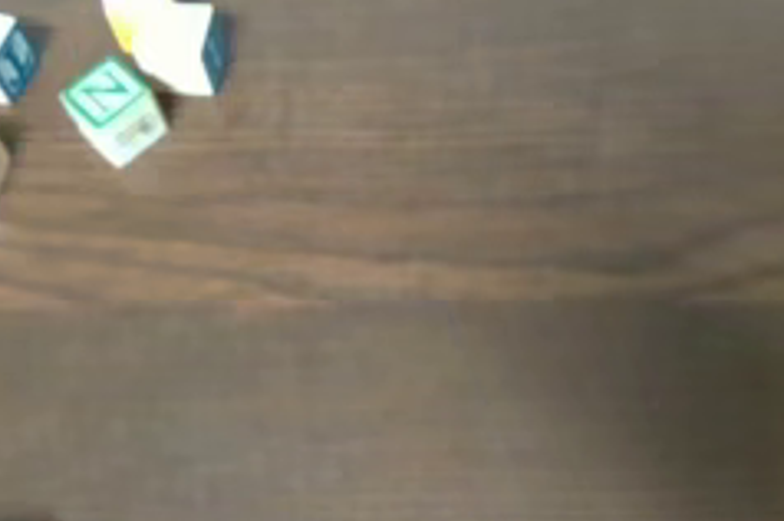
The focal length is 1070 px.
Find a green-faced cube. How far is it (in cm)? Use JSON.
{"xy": [107, 100], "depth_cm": 45.8}
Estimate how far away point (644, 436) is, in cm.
40.5
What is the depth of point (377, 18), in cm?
51.0
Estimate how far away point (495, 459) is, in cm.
40.4
